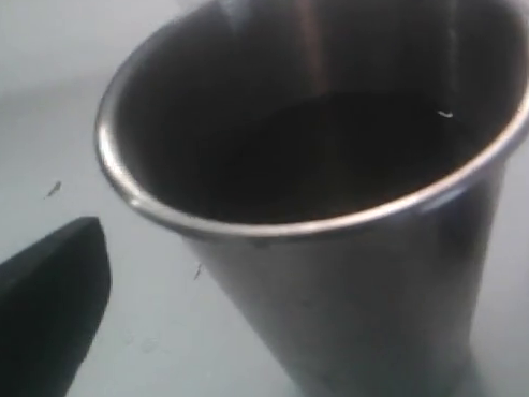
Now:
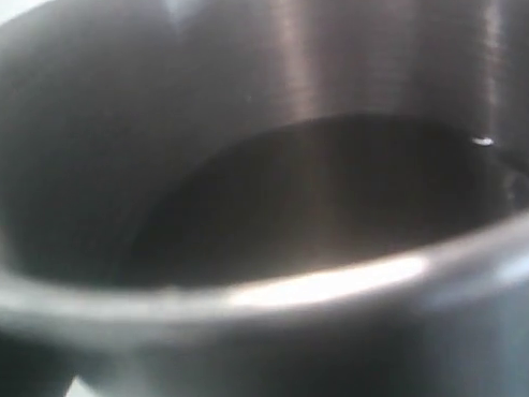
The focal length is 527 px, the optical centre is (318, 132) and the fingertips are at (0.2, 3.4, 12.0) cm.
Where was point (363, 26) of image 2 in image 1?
[366, 32]
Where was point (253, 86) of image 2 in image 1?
[286, 73]
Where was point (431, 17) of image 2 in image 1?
[410, 28]
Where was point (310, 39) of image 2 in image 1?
[328, 39]
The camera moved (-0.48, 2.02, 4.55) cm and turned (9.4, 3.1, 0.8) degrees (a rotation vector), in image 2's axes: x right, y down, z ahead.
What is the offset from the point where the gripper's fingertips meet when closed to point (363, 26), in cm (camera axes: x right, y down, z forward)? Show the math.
In image 1: (366, 32)
Lens distortion: small
With the camera's turn undone = (366, 32) rotated by (-9.4, -3.1, -0.8) degrees = (336, 119)
Disparity in y = 119 - 26 = 93 px
Pixels from centre = 119 - 132 = -13 px
Depth = (focal length * move down - pixels from centre * move ahead) / disparity = (527 * 2.02 - (-13) * 4.55) / 93 = (1064.54 - (-59.15)) / 93 = 1123.69 / 93 = 12.1 cm
Right of the camera = (x - centre x) * depth / focal length = (363 - 318) * 12.1 / 527 = 1.0 cm
Down from the camera = (y - centre y) * depth / focal length = (26 - 132) * 12.1 / 527 = -2.4 cm
From the fingertips = (right, down, depth) - fingertips = (1.0, -2.4, 12.1) - (0.2, 3.4, 12.0) = (0.8, -5.8, 0.1) cm
Would the fingertips close on that exact spot? no
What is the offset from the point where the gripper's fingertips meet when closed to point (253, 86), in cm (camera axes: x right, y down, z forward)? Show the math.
In image 1: (286, 73)
Lens distortion: small
With the camera's turn undone = (286, 73) rotated by (-9.4, -3.1, -0.8) degrees = (257, 160)
Disparity in y = 160 - 86 = 74 px
Pixels from centre = 160 - 132 = 28 px
Depth = (focal length * move down - pixels from centre * move ahead) / disparity = (527 * 2.02 - 28 * 4.55) / 74 = (1064.54 - 127.4) / 74 = 937.14 / 74 = 12.7 cm
Right of the camera = (x - centre x) * depth / focal length = (253 - 318) * 12.7 / 527 = -1.6 cm
Down from the camera = (y - centre y) * depth / focal length = (86 - 132) * 12.7 / 527 = -1.1 cm
From the fingertips = (right, down, depth) - fingertips = (-1.6, -1.1, 12.7) - (0.2, 3.4, 12.0) = (-1.8, -4.5, 0.7) cm
Would the fingertips close on that exact spot? no
